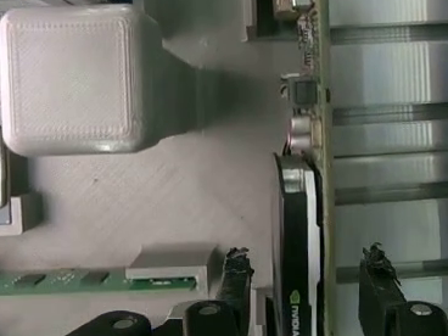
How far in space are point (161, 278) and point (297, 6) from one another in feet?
0.437

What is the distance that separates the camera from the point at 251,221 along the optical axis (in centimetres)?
23.7

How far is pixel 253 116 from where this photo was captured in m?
0.231

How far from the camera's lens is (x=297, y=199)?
15.6 centimetres

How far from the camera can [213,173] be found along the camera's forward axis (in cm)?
23.5

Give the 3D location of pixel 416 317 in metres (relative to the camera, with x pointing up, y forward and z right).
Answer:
(-0.032, 0.101, 0.041)

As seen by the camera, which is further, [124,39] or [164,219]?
[164,219]

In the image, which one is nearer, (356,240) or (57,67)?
(57,67)

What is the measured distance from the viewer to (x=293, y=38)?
0.727 feet

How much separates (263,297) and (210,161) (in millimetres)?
70

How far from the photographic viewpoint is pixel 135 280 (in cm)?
22.2

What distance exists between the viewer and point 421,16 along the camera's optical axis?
0.221 meters

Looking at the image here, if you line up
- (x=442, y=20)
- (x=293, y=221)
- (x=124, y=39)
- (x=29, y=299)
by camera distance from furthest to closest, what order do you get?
1. (x=29, y=299)
2. (x=442, y=20)
3. (x=293, y=221)
4. (x=124, y=39)

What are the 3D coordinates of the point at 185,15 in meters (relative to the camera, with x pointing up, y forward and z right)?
(0.073, 0.228, -0.018)

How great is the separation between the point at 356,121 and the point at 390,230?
5.8 centimetres

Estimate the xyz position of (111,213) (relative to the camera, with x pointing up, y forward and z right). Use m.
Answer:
(-0.021, 0.241, -0.053)

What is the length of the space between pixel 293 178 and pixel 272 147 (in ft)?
0.244

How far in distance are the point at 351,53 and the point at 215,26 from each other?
0.067 metres

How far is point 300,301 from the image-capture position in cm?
16.0

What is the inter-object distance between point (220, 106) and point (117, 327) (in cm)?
14.3

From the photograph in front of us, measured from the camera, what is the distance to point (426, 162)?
0.230 metres

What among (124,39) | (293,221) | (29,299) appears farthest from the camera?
(29,299)

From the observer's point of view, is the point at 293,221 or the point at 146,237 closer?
the point at 293,221
